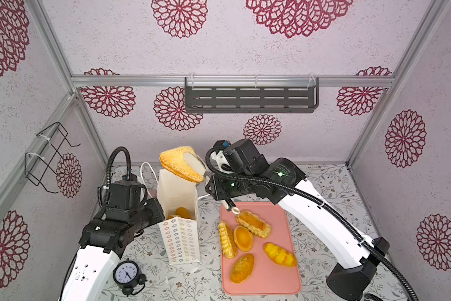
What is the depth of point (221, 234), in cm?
93.3
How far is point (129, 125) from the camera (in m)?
1.115
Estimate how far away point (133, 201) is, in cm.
56.1
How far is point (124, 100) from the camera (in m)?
1.023
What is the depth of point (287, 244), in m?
0.960
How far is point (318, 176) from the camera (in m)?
1.193
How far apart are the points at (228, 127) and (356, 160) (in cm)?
64.7
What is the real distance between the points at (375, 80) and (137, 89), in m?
0.896
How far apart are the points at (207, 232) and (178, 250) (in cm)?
17.1
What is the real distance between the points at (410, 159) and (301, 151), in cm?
44.3
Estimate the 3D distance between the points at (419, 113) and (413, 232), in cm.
41.1
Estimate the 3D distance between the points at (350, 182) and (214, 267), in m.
0.737
